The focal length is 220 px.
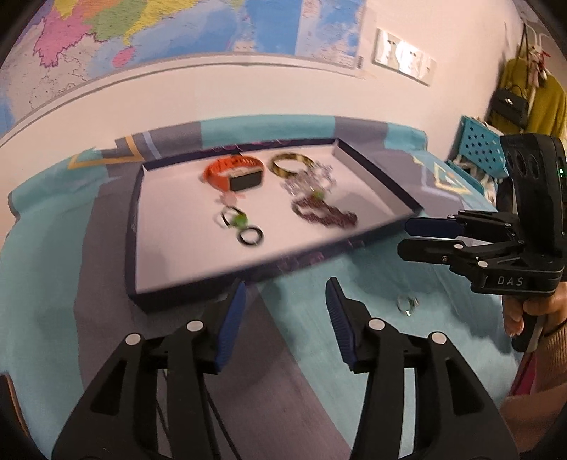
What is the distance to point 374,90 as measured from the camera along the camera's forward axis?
0.38 m

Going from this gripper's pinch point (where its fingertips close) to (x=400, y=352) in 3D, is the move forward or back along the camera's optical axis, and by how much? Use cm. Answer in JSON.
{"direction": "back", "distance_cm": 7.3}

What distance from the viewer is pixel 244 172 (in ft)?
0.76

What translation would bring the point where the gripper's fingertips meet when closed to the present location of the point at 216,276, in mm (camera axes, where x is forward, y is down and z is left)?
(3, -4, 44)

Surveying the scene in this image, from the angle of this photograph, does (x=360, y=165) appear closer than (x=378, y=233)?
No

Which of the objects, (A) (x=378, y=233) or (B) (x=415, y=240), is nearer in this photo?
(B) (x=415, y=240)

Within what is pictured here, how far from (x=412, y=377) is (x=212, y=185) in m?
0.28

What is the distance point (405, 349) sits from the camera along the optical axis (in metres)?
0.06

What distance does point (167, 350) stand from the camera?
64mm

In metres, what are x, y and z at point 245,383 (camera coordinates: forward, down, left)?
(0.112, 0.099, 0.025)

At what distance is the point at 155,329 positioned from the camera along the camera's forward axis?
0.408 ft

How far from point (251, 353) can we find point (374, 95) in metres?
0.52

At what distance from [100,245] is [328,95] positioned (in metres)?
0.44

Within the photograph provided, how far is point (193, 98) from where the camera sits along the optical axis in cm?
27.2

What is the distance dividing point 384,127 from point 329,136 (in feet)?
0.56

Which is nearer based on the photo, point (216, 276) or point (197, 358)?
point (197, 358)

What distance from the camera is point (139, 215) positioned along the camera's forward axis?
7.76 inches

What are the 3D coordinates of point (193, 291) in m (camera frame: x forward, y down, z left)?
(0.134, 0.043, 0.062)

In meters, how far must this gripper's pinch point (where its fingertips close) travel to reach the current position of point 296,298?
0.04

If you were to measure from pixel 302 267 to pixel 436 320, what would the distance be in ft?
0.45

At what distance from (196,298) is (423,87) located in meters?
0.69

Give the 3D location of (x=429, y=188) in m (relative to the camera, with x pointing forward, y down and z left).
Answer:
(0.320, -0.072, -0.257)

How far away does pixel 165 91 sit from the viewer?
0.799 feet

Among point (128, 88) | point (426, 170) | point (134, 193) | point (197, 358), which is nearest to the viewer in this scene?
point (197, 358)

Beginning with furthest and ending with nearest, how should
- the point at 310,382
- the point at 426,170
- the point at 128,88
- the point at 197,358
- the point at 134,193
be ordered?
the point at 426,170 > the point at 128,88 > the point at 134,193 > the point at 310,382 > the point at 197,358

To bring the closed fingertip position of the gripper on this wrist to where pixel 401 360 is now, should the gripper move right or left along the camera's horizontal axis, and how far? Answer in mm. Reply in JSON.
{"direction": "right", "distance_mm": 38}

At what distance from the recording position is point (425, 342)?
0.06 metres
